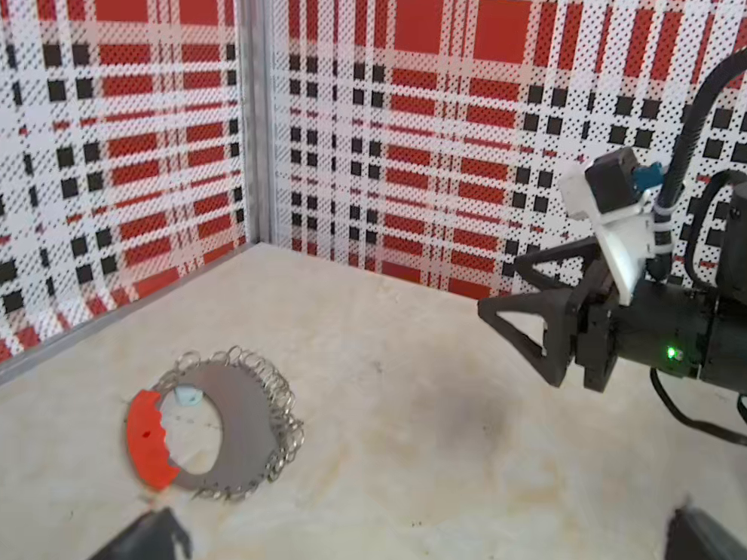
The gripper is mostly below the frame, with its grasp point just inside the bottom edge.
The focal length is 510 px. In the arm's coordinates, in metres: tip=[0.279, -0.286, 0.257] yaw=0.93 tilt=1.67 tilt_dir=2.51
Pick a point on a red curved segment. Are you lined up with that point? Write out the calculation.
Red curved segment: pixel (146, 442)
Going straight down, the gripper lands: below the picture
Error right in the picture ~ -0.215 m
Error up in the picture ~ 0.277 m
Picture right, in the arm's axes = (cos(yaw), sin(yaw)) = (cos(0.93), sin(0.93)) = (0.598, 0.802)
Picture up, in the arm's axes = (-sin(yaw), cos(yaw)) = (-0.802, 0.598)
Move = error right * picture right + error up * picture up = -0.215 * (0.598, 0.802) + 0.277 * (-0.802, 0.598) = (-0.351, -0.007) m
Goal = tip + move = (0.279, -0.286) + (-0.351, -0.007) = (-0.072, -0.293) m
Length of the move = sqrt((-0.351)**2 + (-0.007)**2) = 0.351 m
Lined up (within 0.02 m)? 0.351 >= 0.02, so no
